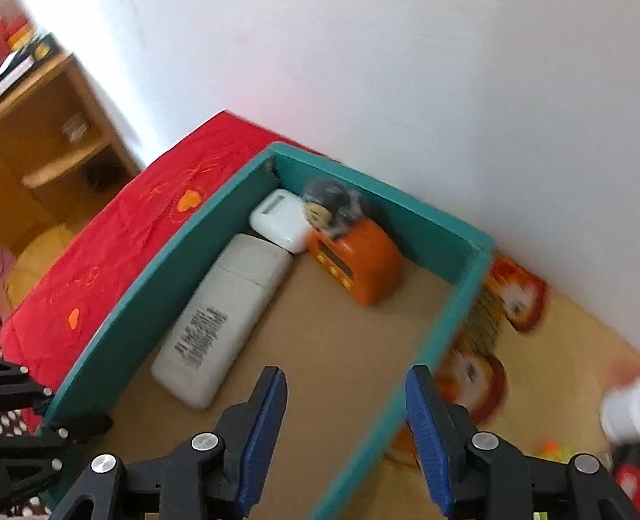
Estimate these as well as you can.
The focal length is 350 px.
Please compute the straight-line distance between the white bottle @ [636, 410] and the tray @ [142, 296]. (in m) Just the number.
0.338
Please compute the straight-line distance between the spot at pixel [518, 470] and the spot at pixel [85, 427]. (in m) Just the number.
0.267
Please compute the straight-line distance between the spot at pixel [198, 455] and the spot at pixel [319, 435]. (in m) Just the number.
0.151
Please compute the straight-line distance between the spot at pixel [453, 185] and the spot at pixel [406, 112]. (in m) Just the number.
0.065
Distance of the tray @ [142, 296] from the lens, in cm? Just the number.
22.3
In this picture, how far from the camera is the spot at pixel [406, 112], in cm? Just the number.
22.7
